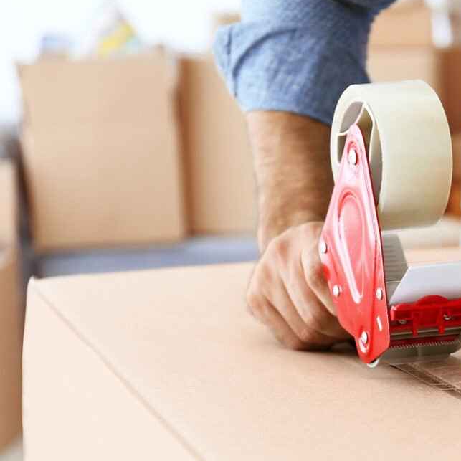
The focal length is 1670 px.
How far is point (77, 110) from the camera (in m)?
3.041
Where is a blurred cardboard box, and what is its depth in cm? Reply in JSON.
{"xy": [102, 151], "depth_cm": 306.8}
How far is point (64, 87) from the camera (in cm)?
302.7
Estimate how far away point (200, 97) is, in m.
3.179
